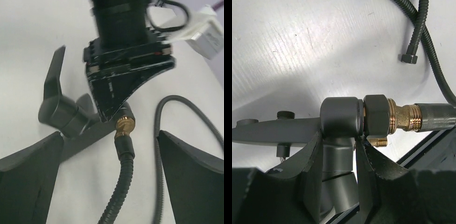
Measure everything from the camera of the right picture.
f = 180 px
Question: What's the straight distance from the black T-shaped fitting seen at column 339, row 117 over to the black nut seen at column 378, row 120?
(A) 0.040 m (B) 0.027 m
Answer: B

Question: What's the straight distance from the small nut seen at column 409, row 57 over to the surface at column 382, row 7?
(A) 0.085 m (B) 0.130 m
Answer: A

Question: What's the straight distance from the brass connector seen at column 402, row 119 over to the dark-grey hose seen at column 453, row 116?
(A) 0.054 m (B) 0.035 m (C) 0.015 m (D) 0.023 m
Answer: A

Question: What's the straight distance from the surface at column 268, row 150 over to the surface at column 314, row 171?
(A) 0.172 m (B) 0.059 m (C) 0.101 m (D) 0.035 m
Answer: A

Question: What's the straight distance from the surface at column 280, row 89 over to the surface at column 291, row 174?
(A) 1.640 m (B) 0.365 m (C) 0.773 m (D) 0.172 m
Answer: D

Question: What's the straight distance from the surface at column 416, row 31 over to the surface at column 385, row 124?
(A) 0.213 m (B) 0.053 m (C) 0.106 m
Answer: A

